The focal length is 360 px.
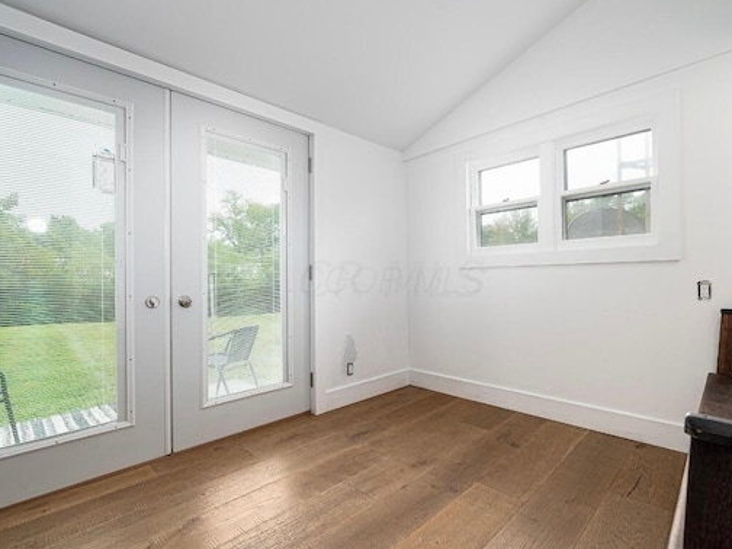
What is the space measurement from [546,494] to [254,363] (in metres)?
1.99

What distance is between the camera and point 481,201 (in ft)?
10.3

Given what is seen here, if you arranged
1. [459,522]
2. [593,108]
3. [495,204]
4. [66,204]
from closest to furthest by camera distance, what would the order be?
1. [459,522]
2. [66,204]
3. [593,108]
4. [495,204]

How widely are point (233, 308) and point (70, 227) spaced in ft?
3.19

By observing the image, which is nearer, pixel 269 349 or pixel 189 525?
pixel 189 525

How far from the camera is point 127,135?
218cm

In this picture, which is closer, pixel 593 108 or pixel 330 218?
pixel 593 108

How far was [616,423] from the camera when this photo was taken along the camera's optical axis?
2243mm

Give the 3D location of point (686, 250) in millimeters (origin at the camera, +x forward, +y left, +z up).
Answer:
(2013, -1908, 142)

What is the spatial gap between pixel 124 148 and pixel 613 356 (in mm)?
3272

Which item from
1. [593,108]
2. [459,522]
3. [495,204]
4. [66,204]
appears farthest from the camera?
[495,204]

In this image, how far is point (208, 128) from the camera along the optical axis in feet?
8.13

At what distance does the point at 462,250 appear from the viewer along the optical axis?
317 cm

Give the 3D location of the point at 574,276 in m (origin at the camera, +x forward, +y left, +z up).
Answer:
(2.47, -1.49, -0.02)

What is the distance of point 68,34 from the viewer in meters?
1.97

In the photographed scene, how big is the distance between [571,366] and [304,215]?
2314 mm

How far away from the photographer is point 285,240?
2.84 metres

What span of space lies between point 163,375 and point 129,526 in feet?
2.70

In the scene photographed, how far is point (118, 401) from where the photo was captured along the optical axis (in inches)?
83.9

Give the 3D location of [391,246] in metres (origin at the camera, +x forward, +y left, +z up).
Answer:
(3.54, -0.27, 0.28)

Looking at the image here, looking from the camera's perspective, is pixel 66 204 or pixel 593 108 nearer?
pixel 66 204

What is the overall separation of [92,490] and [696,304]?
11.3ft

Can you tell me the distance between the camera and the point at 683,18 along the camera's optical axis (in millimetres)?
2030
